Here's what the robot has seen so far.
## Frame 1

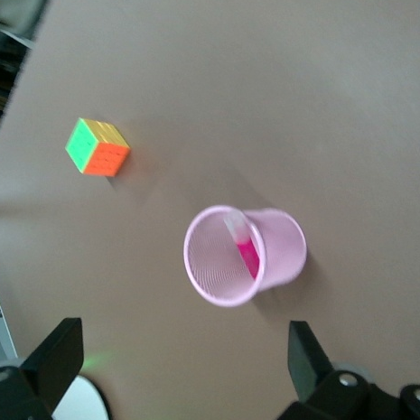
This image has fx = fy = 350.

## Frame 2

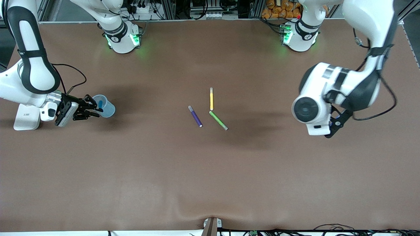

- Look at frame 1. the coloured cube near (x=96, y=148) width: 0.086 metres
